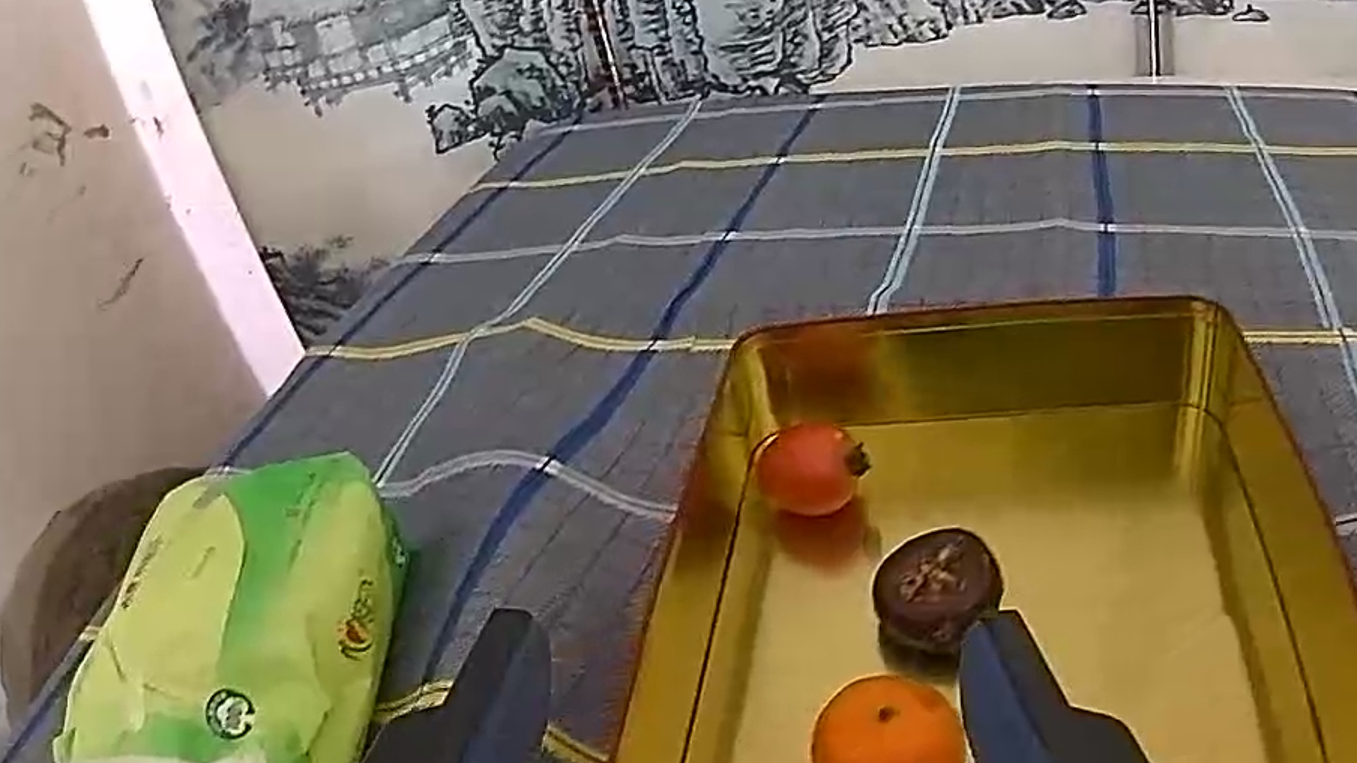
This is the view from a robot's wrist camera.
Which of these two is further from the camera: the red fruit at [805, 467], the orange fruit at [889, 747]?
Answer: the red fruit
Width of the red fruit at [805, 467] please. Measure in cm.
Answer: about 3.6 cm
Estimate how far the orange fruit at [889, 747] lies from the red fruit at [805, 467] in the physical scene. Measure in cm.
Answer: about 11.4 cm
